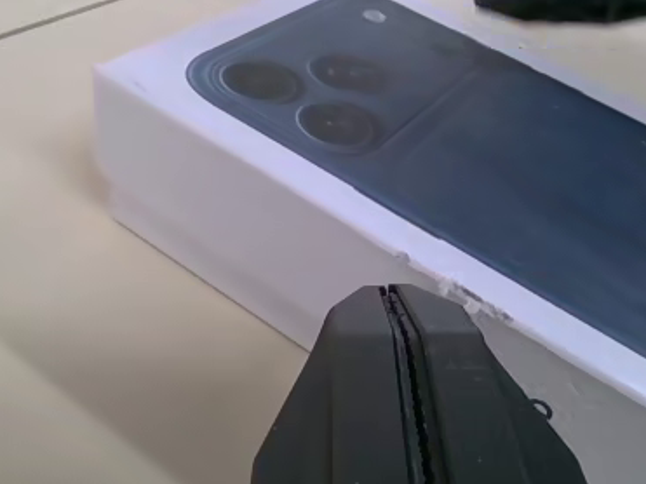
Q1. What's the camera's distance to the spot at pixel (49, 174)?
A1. Approximately 17.0 centimetres.

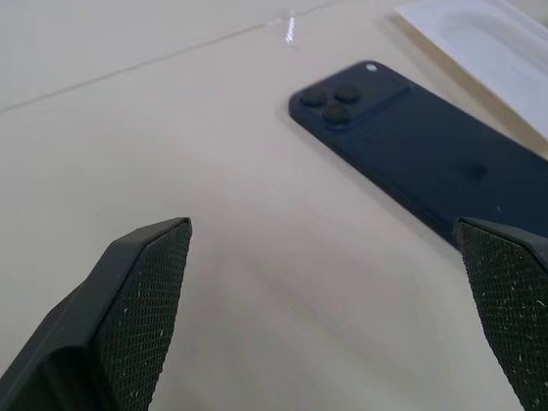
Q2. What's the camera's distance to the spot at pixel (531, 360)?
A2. Approximately 6.9 centimetres.

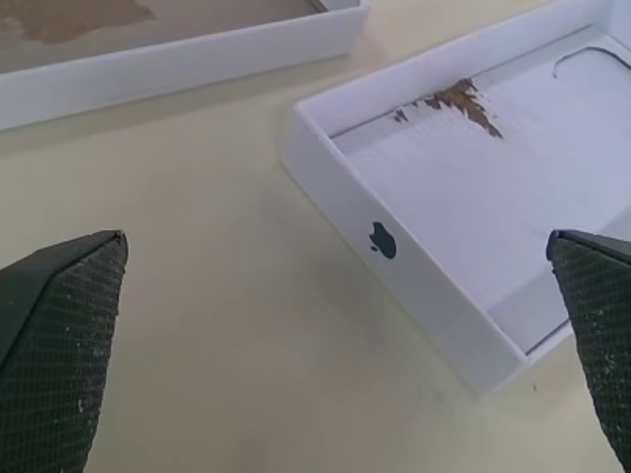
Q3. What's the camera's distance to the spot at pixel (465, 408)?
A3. Approximately 17.9 centimetres.

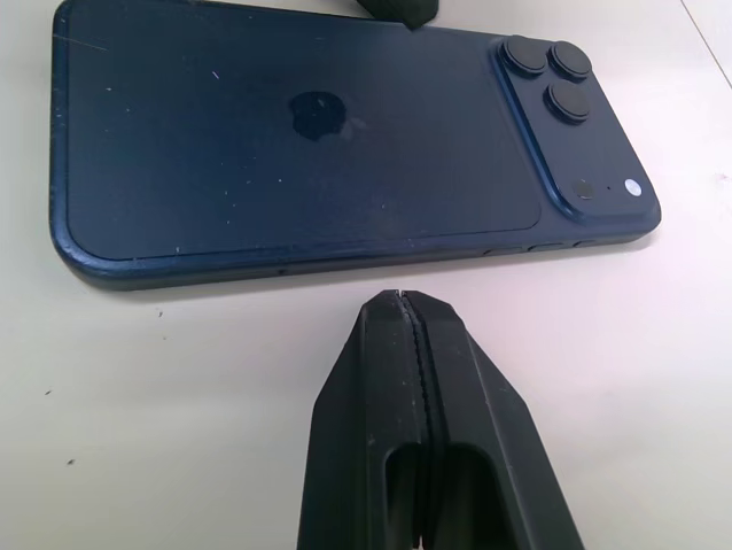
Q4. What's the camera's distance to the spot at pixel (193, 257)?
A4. Approximately 9.5 centimetres.

